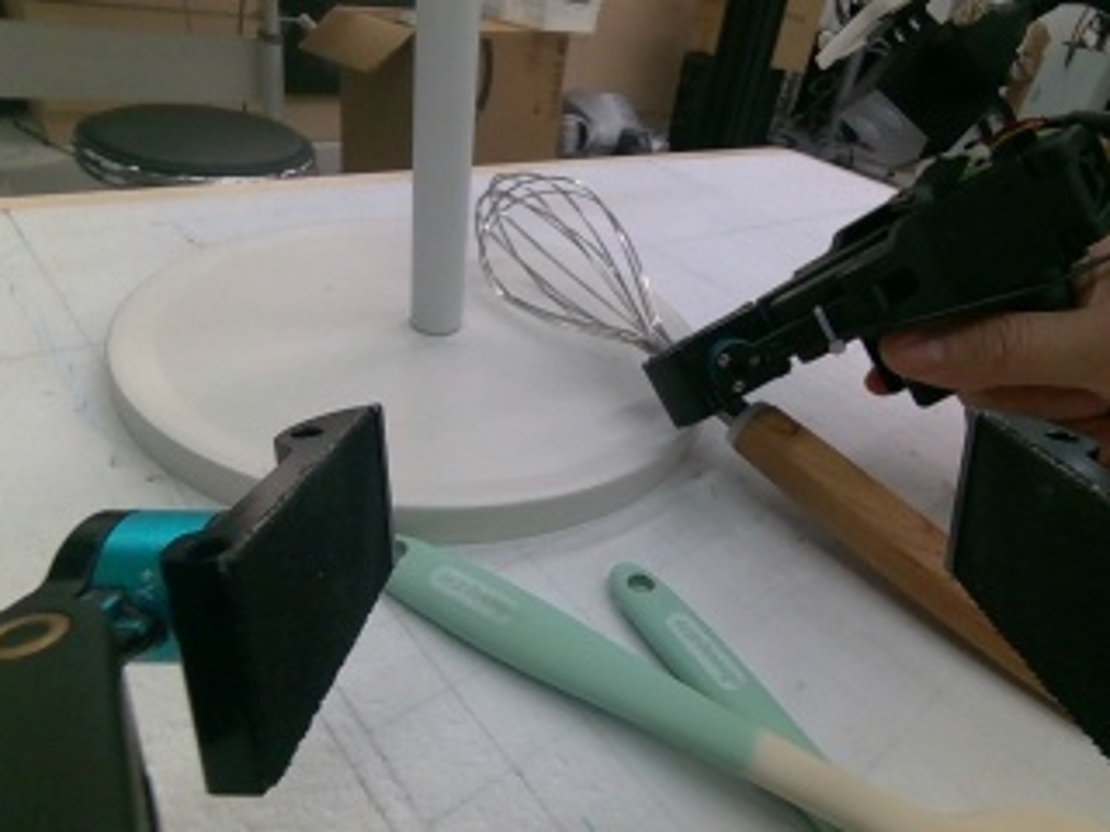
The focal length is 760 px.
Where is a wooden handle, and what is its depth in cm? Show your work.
Position in the image: (882, 528)
Edge pixels: (883, 578), (925, 522)
Apparent size = √((925 - 883)² + (578 - 522)²) = 70 px
True size ≈ 1.9 cm
Depth = focal length · true size / apparent size = 760 · 1.9 / 70 = 20.6 cm
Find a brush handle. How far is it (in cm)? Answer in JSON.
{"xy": [456, 594], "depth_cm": 18.0}
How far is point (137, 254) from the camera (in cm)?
31.4
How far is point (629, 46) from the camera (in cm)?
297.4
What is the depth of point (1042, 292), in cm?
19.9
